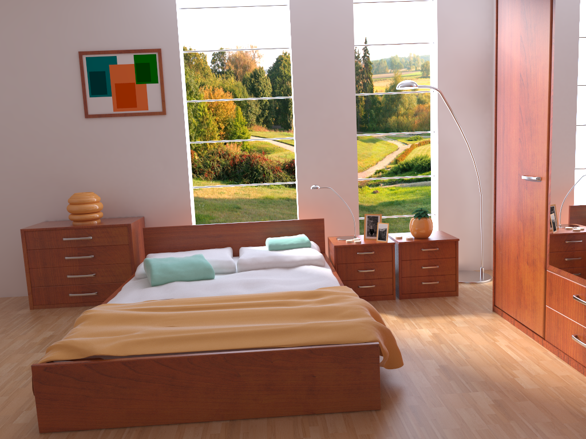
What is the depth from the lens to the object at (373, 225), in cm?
375.0
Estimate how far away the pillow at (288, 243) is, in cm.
380.7
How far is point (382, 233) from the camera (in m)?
3.64
